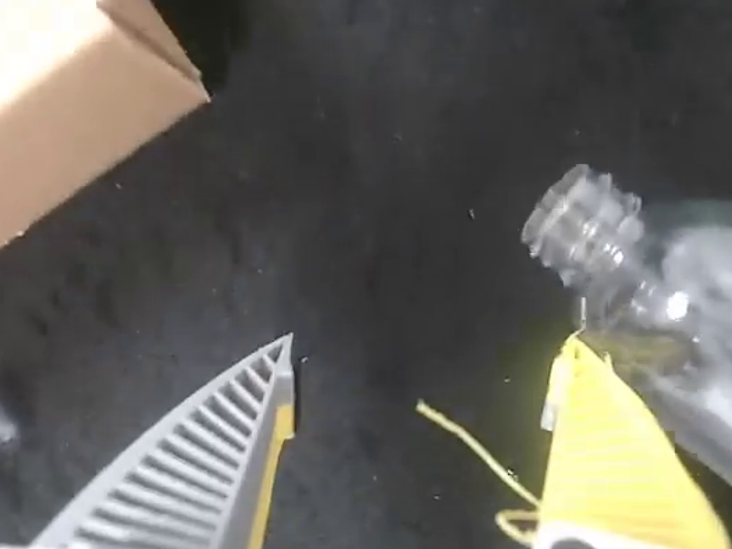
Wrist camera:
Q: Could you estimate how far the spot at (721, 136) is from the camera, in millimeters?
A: 158 millimeters
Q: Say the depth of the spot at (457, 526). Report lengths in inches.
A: 6.3 inches
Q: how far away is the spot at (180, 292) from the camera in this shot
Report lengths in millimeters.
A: 177 millimeters
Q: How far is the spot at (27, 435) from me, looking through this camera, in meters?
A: 0.181 meters
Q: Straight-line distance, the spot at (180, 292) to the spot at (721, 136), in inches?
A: 5.9 inches
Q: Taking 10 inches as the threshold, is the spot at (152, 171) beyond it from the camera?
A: no
